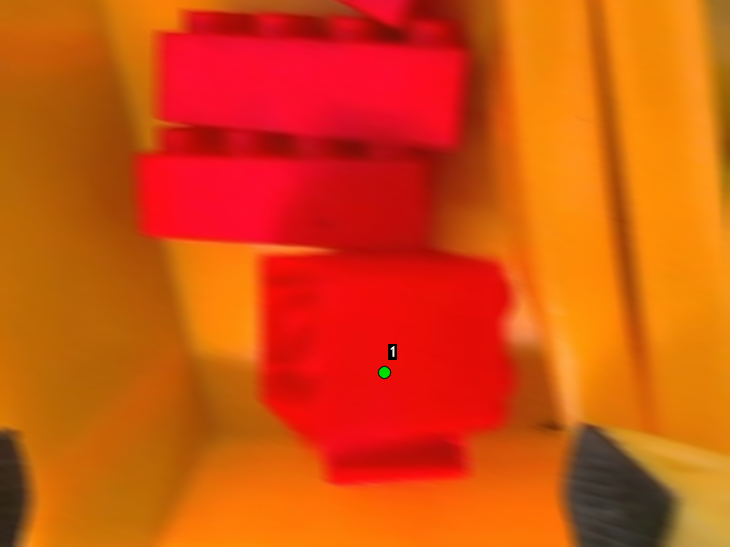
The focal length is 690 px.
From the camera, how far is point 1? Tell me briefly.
Roughly 13.6 centimeters from the viewpoint.

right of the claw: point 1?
Yes

